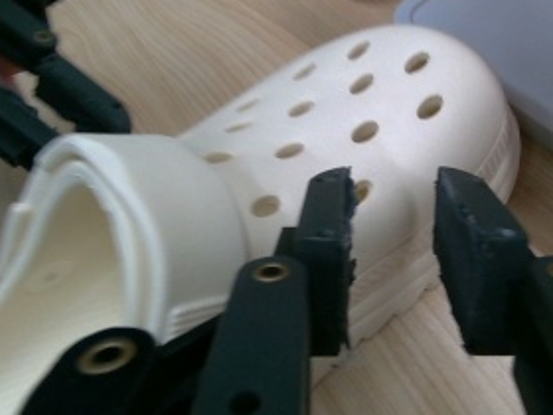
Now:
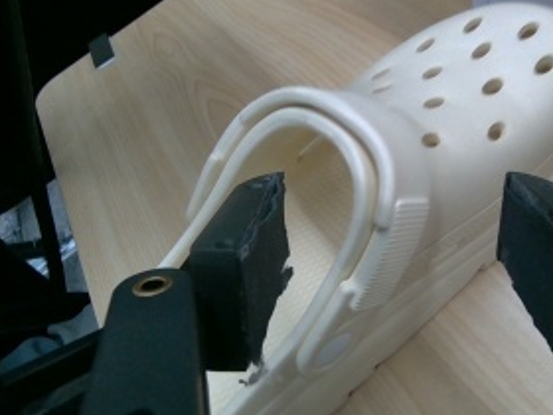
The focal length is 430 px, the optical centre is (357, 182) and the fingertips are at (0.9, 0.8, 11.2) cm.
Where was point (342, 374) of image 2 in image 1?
out of view
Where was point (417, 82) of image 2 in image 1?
[280, 120]
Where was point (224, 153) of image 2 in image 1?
[31, 202]
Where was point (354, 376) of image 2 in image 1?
out of view
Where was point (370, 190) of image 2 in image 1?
[142, 291]
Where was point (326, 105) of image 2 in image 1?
[102, 171]
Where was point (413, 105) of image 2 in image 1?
[263, 154]
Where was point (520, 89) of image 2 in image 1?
[396, 138]
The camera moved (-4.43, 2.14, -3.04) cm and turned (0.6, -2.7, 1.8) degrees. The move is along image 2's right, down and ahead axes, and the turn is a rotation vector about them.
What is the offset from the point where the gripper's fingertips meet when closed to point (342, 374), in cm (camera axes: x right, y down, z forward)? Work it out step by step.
In image 1: out of view, so can't triangulate
Depth by eye ≈ 16.4 cm
Right of the camera = (x - centre x) * depth / focal length = (342 - 357) * 16.4 / 430 = -0.6 cm
Down from the camera = (y - centre y) * depth / focal length = (374 - 182) * 16.4 / 430 = 7.3 cm
Offset = (right, down, depth) - fingertips = (-0.6, 7.3, 16.4) - (0.9, 0.8, 11.2) = (-1.5, 6.5, 5.2) cm
Between the fingers? no
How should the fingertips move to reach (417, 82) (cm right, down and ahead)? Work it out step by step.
In image 1: (280, 120)
Lens distortion: small
Corrected for the turn = (280, 120) rotated by (-0.6, 2.7, -1.8) degrees = (299, 127)
Disparity in x = 299 - 417 = -118 px
Pixels from centre = 299 - 357 = -58 px
Depth = (focal length * move right - pixels from centre * move ahead) / disparity = (430 * (-4.43) - (-58) * (-3.04)) / (-118) = (-1904.9 - 176.32) / (-118) = -2081.22 / (-118) = 17.6 cm
Right of the camera = (x - centre x) * depth / focal length = (417 - 357) * 17.6 / 430 = 2.5 cm
Down from the camera = (y - centre y) * depth / focal length = (82 - 182) * 17.6 / 430 = -4.1 cm
Offset = (right, down, depth) - fingertips = (2.5, -4.1, 17.6) - (0.9, 0.8, 11.2) = (1.6, -4.9, 6.4) cm
Between the fingers? no
